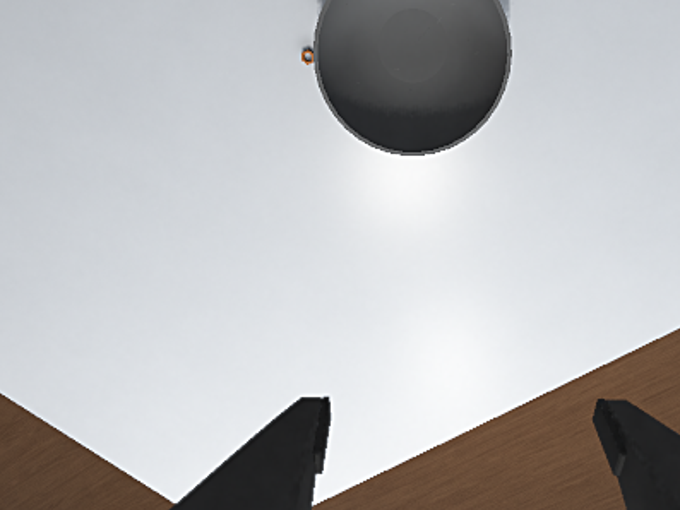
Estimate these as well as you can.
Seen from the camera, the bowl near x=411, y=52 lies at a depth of 0.426 m.
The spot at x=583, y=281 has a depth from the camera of 0.515 m.
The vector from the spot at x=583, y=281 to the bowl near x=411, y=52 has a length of 0.271 m.
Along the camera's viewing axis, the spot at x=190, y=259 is 0.556 m out.
